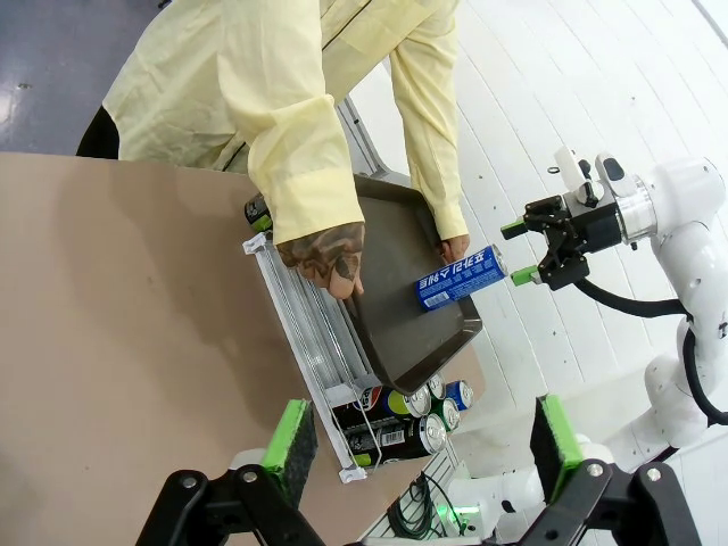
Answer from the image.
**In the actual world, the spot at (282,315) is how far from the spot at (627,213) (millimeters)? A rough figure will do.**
Around 487 millimeters.

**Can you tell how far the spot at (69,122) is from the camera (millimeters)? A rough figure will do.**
1256 millimeters or so.

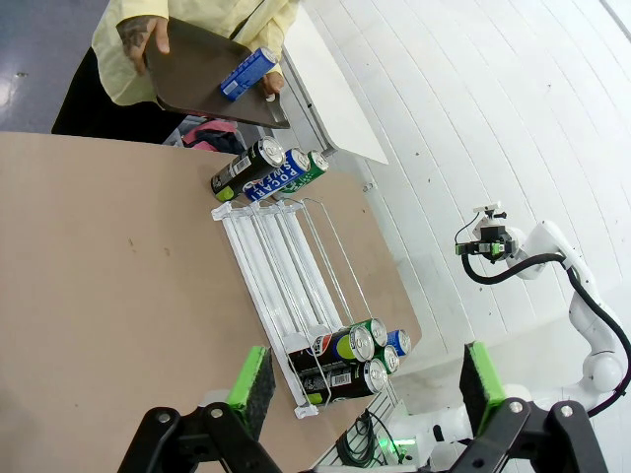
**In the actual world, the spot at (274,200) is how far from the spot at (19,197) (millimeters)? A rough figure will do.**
Around 503 millimeters.

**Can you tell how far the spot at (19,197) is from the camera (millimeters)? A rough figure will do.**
318 millimeters or so.

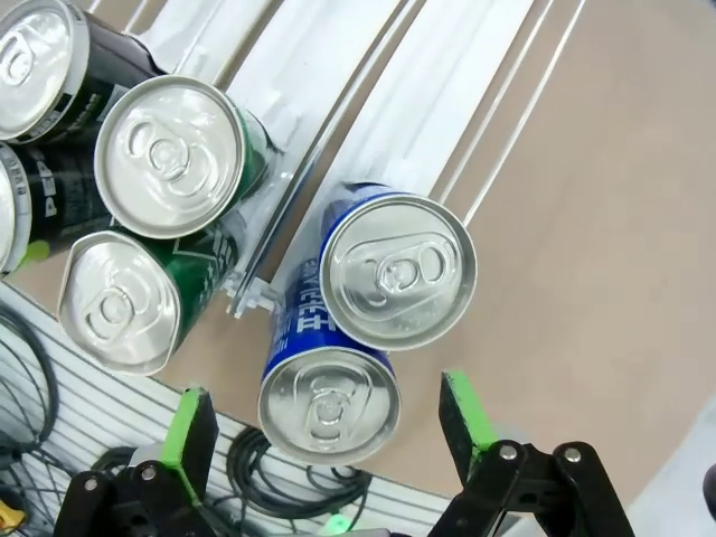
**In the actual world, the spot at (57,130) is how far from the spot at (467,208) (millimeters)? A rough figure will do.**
Around 243 millimeters.

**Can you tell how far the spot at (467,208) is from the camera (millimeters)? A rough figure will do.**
270 millimeters or so.

